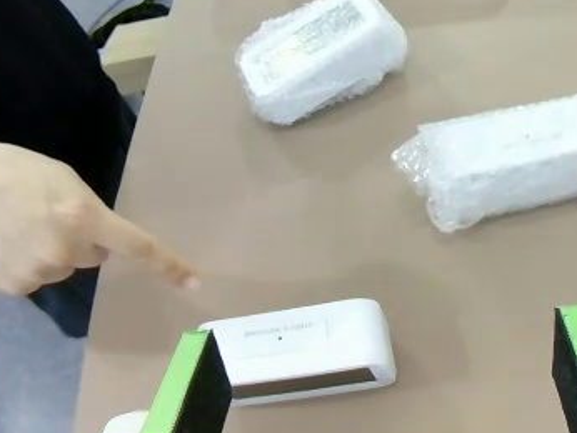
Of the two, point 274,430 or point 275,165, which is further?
point 275,165

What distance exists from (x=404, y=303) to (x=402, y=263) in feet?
0.112

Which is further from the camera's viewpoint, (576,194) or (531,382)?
(576,194)

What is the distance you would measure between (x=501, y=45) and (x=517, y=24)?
0.035m

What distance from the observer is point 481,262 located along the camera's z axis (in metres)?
0.463

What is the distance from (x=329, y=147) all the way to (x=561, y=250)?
0.742ft

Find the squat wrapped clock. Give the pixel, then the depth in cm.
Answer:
(321,52), 52.5 cm

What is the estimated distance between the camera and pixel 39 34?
2.023 feet

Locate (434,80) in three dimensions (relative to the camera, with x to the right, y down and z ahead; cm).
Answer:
(13.7, -12.9, 55.3)

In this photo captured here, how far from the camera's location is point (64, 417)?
1.542 m

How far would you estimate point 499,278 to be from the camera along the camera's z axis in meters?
0.452

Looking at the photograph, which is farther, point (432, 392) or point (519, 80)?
point (519, 80)

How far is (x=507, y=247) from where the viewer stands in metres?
0.462

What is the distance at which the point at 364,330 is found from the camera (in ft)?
1.293

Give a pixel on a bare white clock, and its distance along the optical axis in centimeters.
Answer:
[297,348], 39.8 centimeters

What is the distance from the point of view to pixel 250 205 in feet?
1.793

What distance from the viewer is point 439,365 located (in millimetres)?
437

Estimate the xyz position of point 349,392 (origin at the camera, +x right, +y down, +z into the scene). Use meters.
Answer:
(0.044, 0.134, 0.448)

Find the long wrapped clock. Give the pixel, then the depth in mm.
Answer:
[516,155], 410 mm

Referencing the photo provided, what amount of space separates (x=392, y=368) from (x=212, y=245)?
0.671 feet
